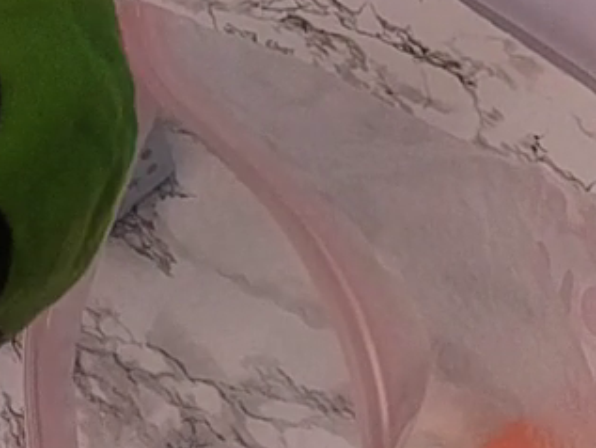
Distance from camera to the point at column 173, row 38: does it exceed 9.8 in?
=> Yes.
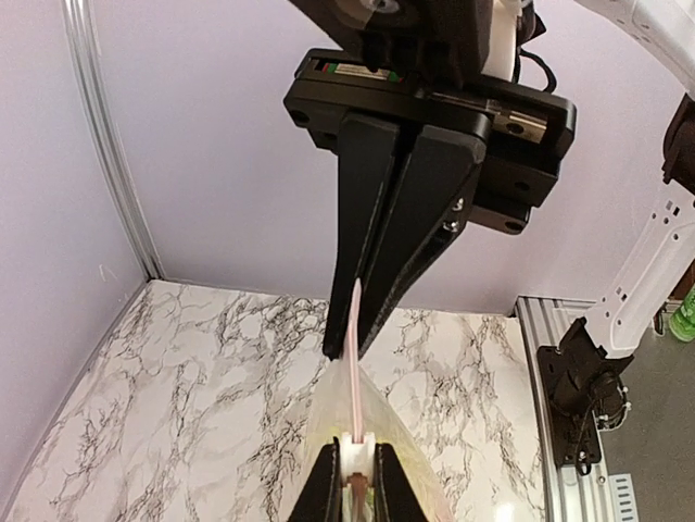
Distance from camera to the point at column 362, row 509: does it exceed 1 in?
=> Yes.
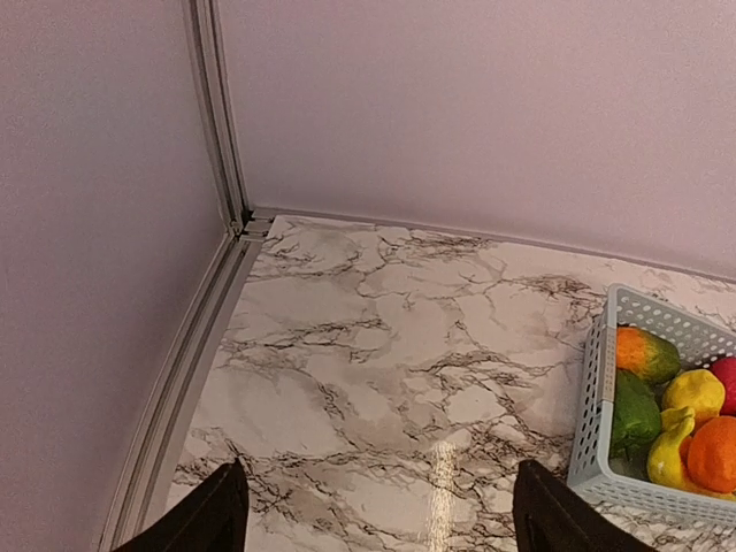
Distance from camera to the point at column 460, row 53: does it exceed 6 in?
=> Yes.
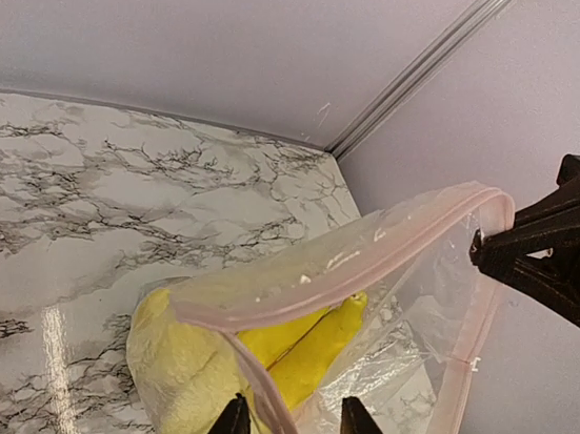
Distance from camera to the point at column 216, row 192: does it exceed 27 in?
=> No.
